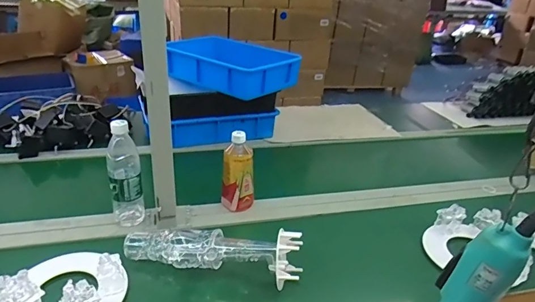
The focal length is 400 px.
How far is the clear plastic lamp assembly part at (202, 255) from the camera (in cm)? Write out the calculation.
Edge pixels: (127, 234), (302, 271)
True size ≈ 33.2 cm
Size in the image = √((302 − 127)² + (271 − 234)²) = 179 px
Distance from the camera = focal length × true size / size in the image = 400 × 33.2 / 179 = 74.2 cm
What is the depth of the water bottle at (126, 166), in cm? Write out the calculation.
Edge pixels: (118, 119), (130, 226)
True size ≈ 22.7 cm
Size in the image = √((130 − 118)² + (226 − 119)²) = 108 px
Distance from the camera = focal length × true size / size in the image = 400 × 22.7 / 108 = 84.1 cm
